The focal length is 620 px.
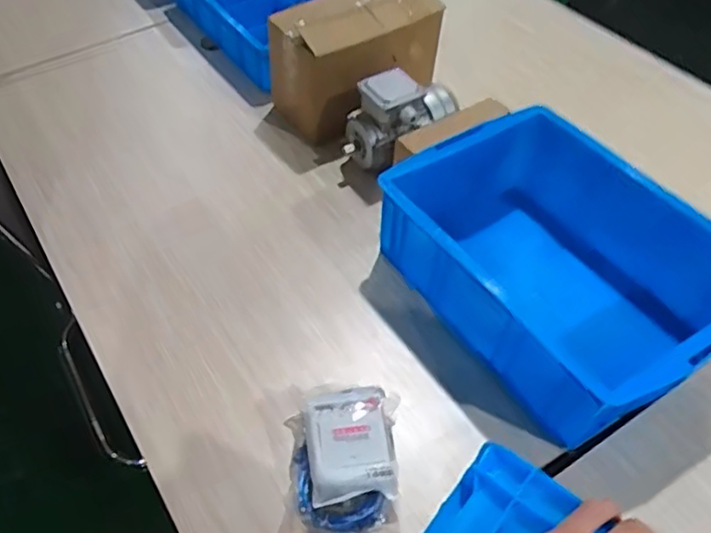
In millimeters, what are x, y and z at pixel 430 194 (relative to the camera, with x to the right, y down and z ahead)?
(111, -108, 956)

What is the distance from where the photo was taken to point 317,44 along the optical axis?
1.075 m

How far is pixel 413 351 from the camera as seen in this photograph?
91.1 centimetres

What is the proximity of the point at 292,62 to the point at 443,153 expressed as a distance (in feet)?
1.397

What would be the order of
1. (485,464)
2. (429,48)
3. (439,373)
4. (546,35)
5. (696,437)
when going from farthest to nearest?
(546,35) > (429,48) > (439,373) > (696,437) > (485,464)

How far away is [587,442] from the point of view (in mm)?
764

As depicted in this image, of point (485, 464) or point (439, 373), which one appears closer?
point (485, 464)

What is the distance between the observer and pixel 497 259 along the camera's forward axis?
0.999 meters

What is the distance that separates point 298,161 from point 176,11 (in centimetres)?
96.9

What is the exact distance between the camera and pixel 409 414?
2.676ft

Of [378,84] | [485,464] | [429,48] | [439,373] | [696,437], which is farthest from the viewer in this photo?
[429,48]

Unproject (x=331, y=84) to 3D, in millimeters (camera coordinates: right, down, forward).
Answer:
(-46, -331, 1149)

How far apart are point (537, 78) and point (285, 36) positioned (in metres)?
0.547

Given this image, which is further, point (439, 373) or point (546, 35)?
point (546, 35)

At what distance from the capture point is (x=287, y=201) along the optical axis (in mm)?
1086

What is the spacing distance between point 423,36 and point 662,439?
76.5cm

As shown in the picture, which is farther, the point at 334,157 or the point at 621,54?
the point at 621,54

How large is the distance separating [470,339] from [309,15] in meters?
0.643

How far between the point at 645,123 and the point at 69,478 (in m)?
1.877

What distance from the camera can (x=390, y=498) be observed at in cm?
68.4

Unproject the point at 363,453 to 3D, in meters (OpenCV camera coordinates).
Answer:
(0.008, 0.208, 0.694)

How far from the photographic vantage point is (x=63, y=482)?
193.1 centimetres

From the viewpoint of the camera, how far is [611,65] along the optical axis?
1333mm
